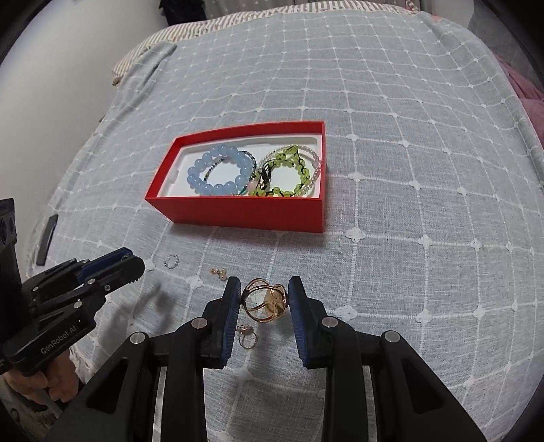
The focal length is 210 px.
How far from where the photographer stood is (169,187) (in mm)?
222

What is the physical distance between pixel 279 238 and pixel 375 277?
0.318 ft

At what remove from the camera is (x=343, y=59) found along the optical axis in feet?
1.22

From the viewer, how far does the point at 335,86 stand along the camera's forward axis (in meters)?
0.31

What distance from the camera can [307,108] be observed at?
0.941 feet

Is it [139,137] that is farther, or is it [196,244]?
[139,137]

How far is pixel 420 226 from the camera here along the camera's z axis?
0.534ft

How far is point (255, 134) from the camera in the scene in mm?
210

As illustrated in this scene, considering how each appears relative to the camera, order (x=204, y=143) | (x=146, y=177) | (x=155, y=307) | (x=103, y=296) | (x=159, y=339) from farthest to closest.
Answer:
1. (x=146, y=177)
2. (x=204, y=143)
3. (x=155, y=307)
4. (x=103, y=296)
5. (x=159, y=339)

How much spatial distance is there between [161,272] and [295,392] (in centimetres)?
18.4

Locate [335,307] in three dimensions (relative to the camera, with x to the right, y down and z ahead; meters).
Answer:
(0.056, 0.063, 0.155)

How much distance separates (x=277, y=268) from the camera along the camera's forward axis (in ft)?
0.61

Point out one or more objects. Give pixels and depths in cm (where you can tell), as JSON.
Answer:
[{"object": "red box", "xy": [245, 211], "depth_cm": 18.2}, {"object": "green bead bracelet", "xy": [289, 170]}, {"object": "small gold earring", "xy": [219, 273], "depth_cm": 19.6}, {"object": "gold wire ring", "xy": [265, 302]}, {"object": "blue bead bracelet", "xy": [218, 173]}, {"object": "silver beaded ring", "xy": [172, 261]}]

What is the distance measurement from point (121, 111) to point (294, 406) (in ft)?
3.00

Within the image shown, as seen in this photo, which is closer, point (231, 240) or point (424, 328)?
point (424, 328)

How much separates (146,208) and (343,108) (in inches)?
13.12

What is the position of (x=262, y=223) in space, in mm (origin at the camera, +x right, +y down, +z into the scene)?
(-3, -6, 198)

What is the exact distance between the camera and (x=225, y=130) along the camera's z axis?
211 mm
